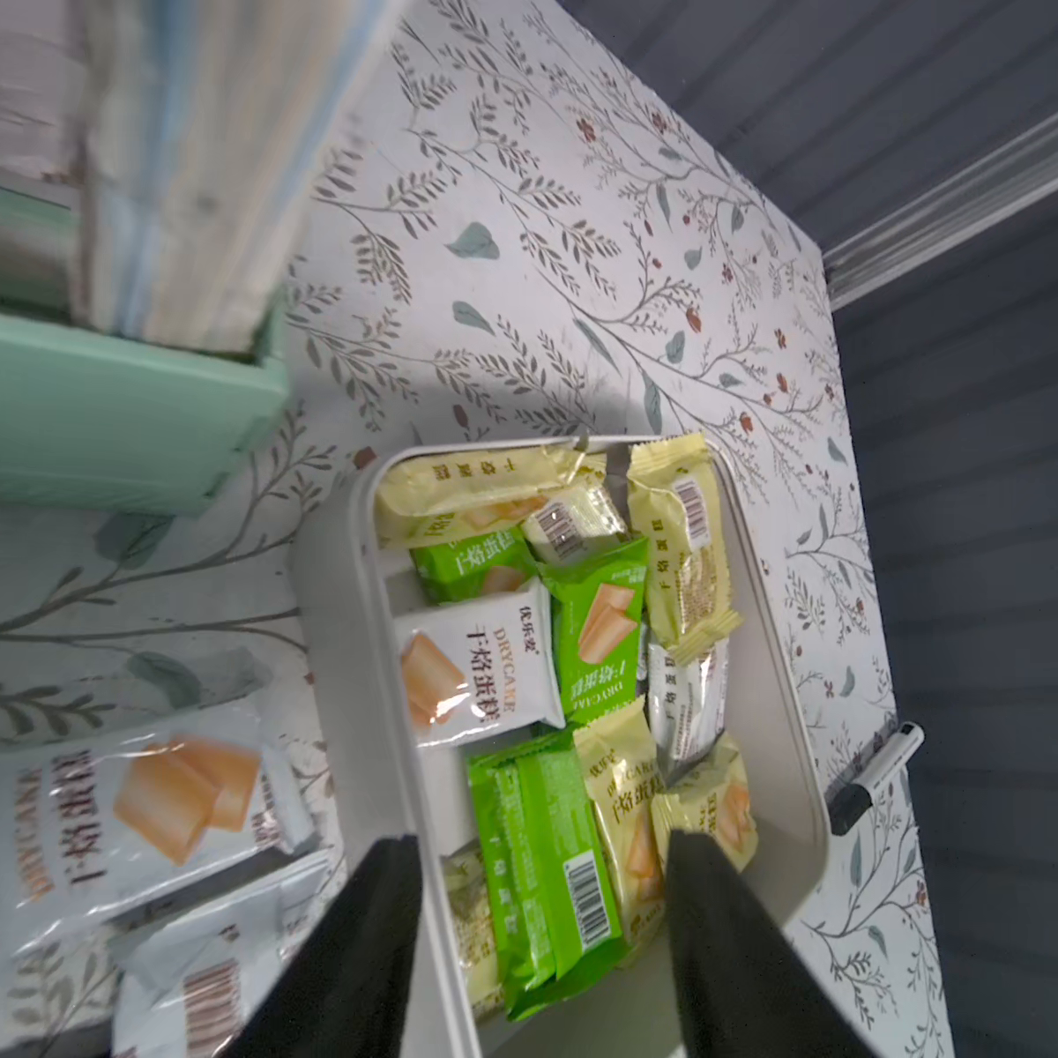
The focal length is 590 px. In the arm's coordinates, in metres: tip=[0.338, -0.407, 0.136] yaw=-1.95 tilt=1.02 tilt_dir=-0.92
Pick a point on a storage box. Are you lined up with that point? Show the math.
Storage box: pixel (398, 787)
Where the gripper would land if it went straight down: (292, 816)
Gap right in the image ≈ 0.011 m
Gap up in the image ≈ 0.009 m
Image right, in the arm's axes = (cos(yaw), sin(yaw)) = (cos(-1.95), sin(-1.95)) = (-0.370, -0.929)
Image up, in the arm's axes = (-sin(yaw), cos(yaw)) = (0.929, -0.370)
Move = gap right * image right + gap up * image up = 0.011 * (-0.370, -0.929) + 0.009 * (0.929, -0.370) = (0.004, -0.014) m
New position = tip + move = (0.338, -0.407) + (0.004, -0.014) = (0.342, -0.421) m
Distance to move = sqrt(0.004^2 + (-0.014)^2) = 0.015 m
Lined up (within 0.02 m)? 0.015 < 0.02, so yes
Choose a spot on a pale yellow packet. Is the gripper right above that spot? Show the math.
Pale yellow packet: pixel (674, 479)
Where the gripper would land if it went straight down: (292, 816)
Gap right in the image ≈ 0.113 m
Gap up in the image ≈ 0.113 m
Image right, in the arm's axes = (cos(yaw), sin(yaw)) = (cos(-1.95), sin(-1.95)) = (-0.370, -0.929)
Image up, in the arm's axes = (-sin(yaw), cos(yaw)) = (0.929, -0.370)
Move = gap right * image right + gap up * image up = 0.113 * (-0.370, -0.929) + 0.113 * (0.929, -0.370) = (0.063, -0.147) m
New position = tip + move = (0.338, -0.407) + (0.063, -0.147) = (0.401, -0.554) m
Distance to move = sqrt(0.063^2 + (-0.147)^2) = 0.160 m
Lined up (within 0.02 m)? 0.160 >= 0.02, so no
